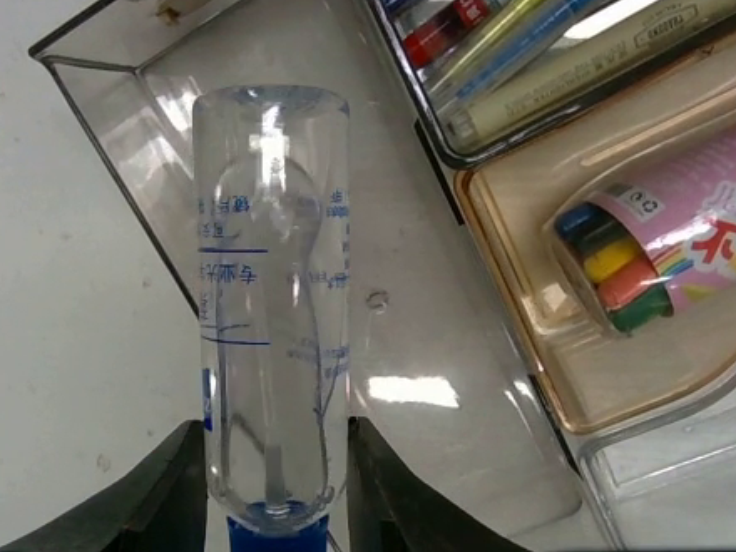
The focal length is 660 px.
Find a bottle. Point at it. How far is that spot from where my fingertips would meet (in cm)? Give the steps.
Where the fingertips would meet: at (279, 433), depth ≈ 14.9 cm
Bottle: at (271, 143), depth ≈ 12.6 cm
Ahead = object depth - fingertip depth = 12.6 - 14.9 = -2.3 cm
Right of the fingertips ≈ -0.1 cm
Down from the fingertips ≈ -5.8 cm
Distance = sqrt(ahead^2 + right^2 + down^2) = sqrt((-2.3)^2 + (-0.1)^2 + (-5.8)^2) = 6.2 cm
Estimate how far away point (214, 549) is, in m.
0.289
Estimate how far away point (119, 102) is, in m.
0.229
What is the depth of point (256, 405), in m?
0.131
